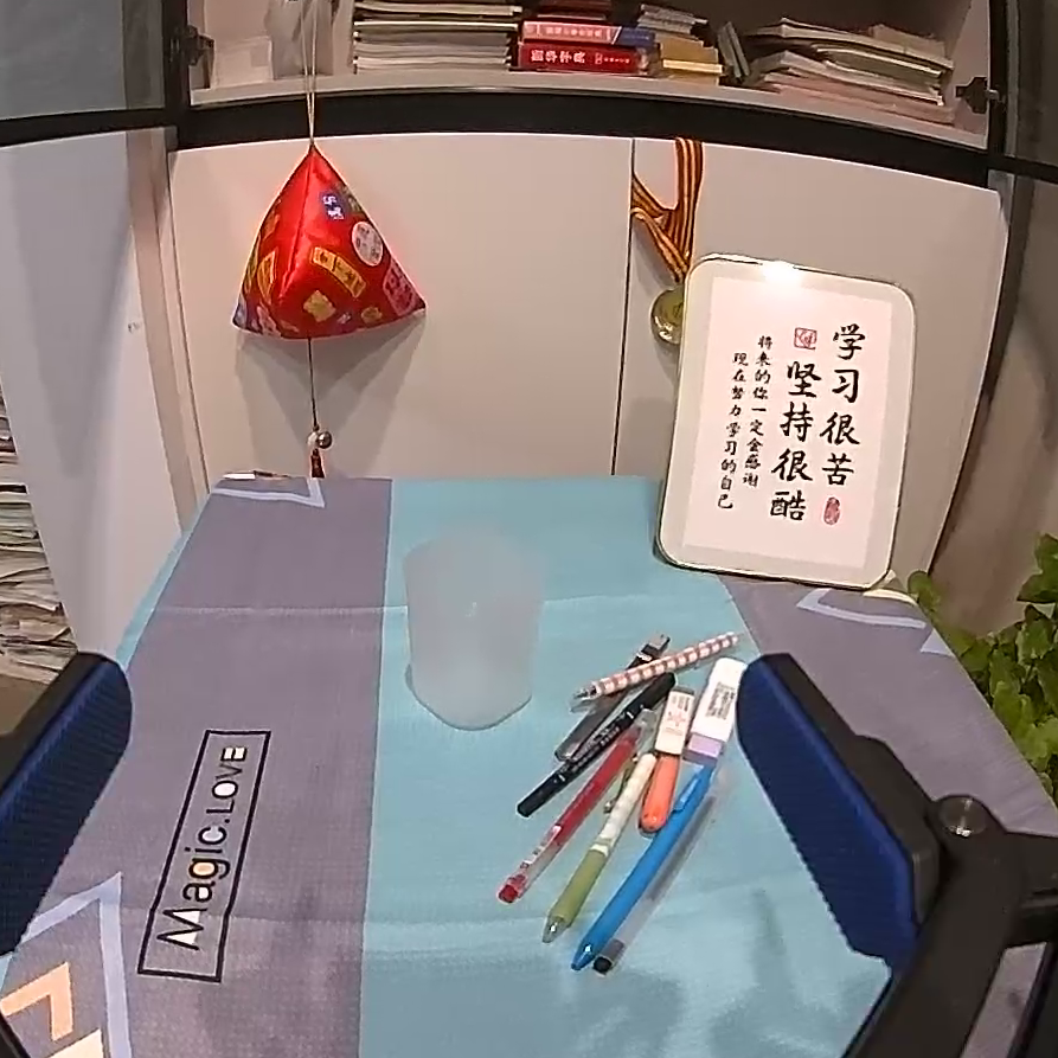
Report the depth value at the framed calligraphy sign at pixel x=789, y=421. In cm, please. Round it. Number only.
51
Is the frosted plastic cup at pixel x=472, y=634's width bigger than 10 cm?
nope
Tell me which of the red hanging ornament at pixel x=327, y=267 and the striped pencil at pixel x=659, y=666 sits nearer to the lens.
striped pencil
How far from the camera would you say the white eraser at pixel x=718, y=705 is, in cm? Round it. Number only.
38
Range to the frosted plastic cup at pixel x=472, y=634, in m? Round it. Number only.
0.37
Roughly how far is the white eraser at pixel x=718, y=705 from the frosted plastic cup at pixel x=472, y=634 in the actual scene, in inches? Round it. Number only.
6
